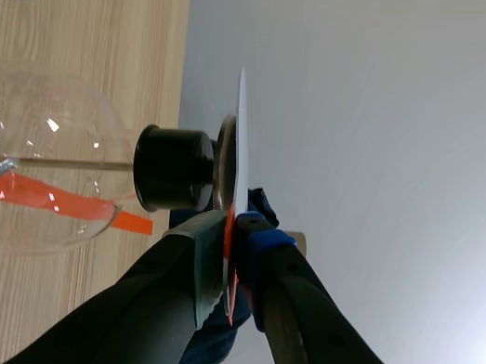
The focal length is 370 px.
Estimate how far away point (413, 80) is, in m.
0.976
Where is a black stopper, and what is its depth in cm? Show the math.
Position in the image: (173, 162)
Edge pixels: (173, 129), (173, 208)
Apparent size = 208 - 129 = 79 px
Real size ≈ 3.4 cm
Depth = focal length · real size / apparent size = 370 · 3.4 / 79 = 15.9 cm
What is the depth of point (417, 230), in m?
1.187
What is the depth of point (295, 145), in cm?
109.1
